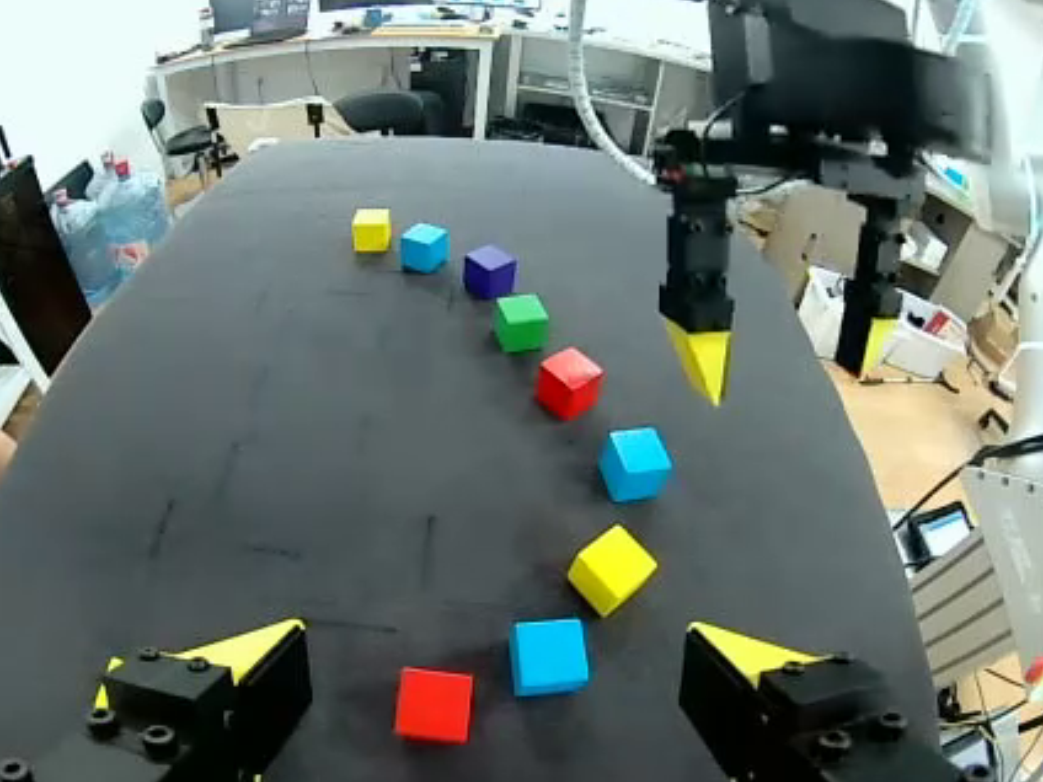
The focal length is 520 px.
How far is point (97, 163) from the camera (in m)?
1.50
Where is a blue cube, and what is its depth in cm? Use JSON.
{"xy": [549, 655], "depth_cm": 21.6}
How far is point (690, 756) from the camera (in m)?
0.21
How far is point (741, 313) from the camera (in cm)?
44.2
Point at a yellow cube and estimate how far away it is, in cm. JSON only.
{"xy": [616, 569], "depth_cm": 24.4}
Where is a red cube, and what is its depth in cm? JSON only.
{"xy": [439, 702], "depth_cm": 20.0}
